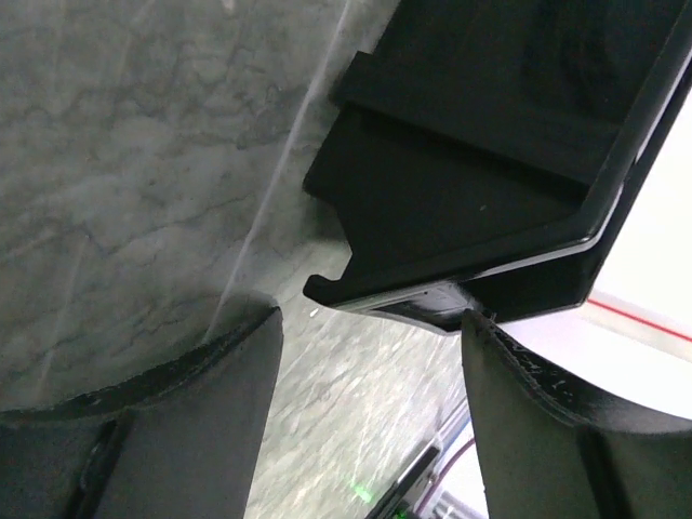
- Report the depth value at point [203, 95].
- About 10.0 cm.
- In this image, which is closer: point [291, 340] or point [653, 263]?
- Point [291, 340].
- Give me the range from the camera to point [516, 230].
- About 9.9 cm.
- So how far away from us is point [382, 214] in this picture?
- About 12.1 cm.
